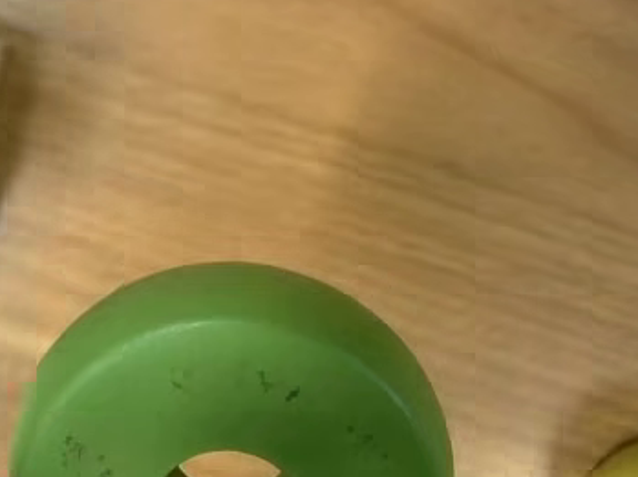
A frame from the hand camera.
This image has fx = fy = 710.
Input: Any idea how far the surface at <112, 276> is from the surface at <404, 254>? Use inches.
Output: 3.0 inches
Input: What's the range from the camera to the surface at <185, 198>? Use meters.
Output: 0.179 meters
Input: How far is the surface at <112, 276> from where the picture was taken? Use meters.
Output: 0.184 meters
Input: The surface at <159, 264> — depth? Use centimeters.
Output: 18.4 centimeters
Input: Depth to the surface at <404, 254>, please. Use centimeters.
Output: 19.0 centimeters
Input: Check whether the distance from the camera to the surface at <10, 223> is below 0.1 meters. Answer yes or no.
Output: no
